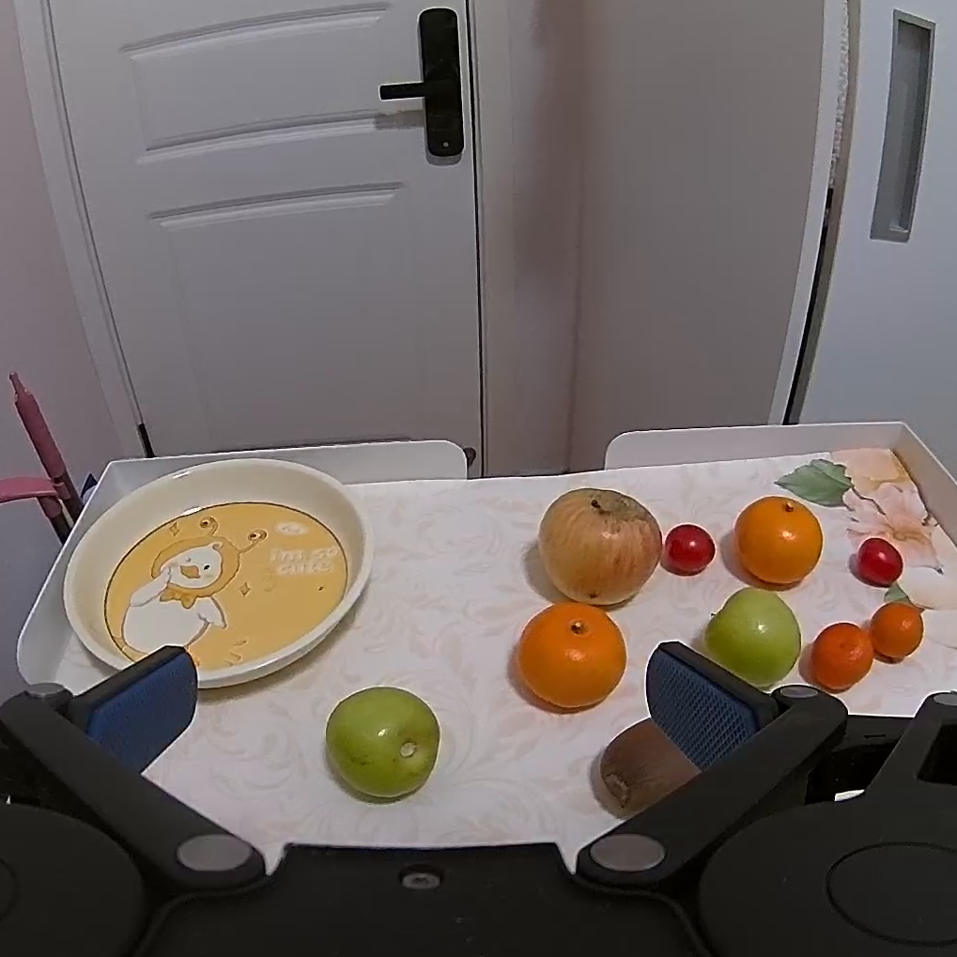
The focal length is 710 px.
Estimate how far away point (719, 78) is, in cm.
55.9
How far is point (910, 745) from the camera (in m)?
0.07
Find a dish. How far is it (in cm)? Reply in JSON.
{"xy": [240, 563], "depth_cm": 45.4}
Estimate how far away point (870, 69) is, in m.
0.39
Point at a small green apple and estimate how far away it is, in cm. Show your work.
Pixel: (381, 733)
Endpoints: (326, 742), (439, 742)
Size in pixels = 439 − 326 = 113 px
Real size ≈ 5.3 cm
Depth = focal length × real size / size in pixels = 710 × 5.3 / 113 = 33.3 cm
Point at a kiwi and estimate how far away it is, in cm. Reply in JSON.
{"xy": [642, 767], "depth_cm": 29.3}
